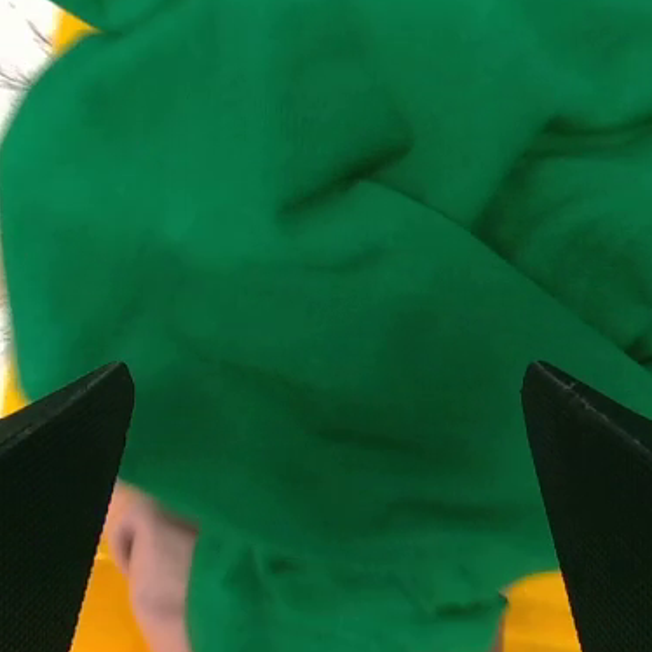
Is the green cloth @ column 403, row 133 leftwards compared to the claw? No
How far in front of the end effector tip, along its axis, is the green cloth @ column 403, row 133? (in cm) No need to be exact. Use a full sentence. Along the gripper's pointing direction, the green cloth @ column 403, row 133 lies ahead of the fingertips by 4 cm.
